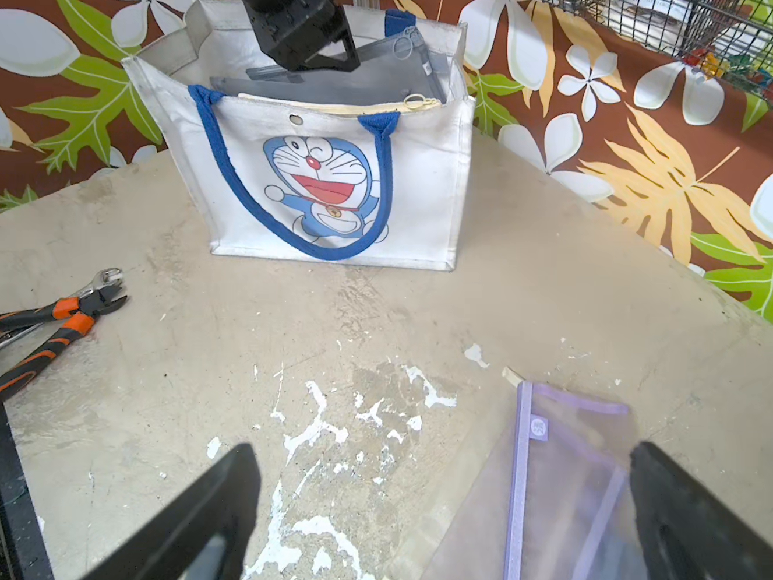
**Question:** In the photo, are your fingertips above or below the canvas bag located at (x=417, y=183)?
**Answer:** below

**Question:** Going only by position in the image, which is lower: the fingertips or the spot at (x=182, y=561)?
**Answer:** the spot at (x=182, y=561)

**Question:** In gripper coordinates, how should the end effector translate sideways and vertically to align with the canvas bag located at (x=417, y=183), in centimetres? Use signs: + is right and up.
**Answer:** [-3.1, -4.9]

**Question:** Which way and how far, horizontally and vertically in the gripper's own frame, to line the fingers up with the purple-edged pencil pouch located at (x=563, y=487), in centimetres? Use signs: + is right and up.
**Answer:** [11.3, -27.5]

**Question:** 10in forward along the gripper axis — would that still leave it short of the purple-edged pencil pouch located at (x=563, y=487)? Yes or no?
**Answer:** no

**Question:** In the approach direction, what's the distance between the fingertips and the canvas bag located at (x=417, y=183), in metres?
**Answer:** 0.344

